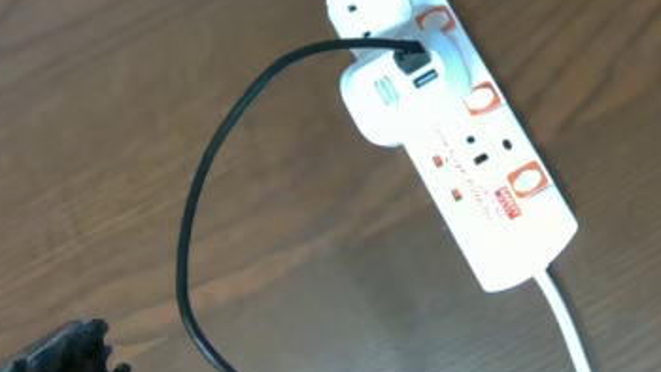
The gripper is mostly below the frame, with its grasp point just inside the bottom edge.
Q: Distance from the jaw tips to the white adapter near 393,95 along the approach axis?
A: 240 mm
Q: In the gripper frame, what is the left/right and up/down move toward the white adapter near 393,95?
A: right: 1 mm / down: 50 mm
